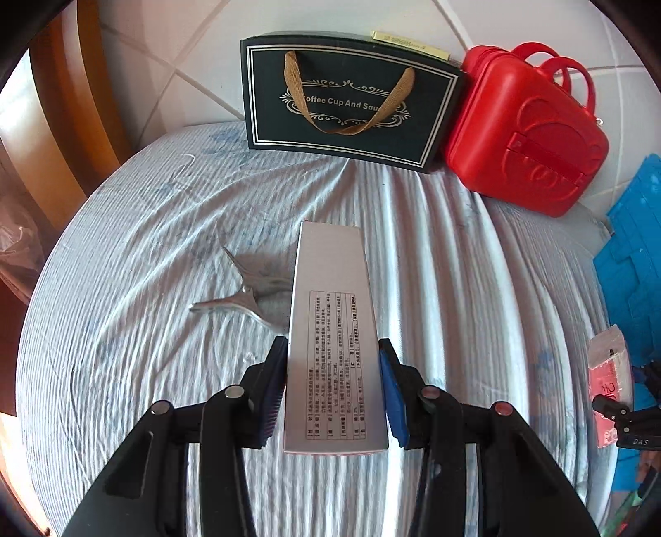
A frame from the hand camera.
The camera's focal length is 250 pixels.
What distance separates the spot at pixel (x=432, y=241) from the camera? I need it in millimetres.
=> About 276 millimetres from the camera.
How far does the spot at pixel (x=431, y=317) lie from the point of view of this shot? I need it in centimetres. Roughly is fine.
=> Approximately 23 centimetres.
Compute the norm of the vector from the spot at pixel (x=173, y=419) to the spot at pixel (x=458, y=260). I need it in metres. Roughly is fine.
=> That's roughly 0.30 metres.
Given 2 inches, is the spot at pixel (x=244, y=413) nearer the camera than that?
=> No.
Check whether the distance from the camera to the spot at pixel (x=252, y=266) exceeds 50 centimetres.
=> No.
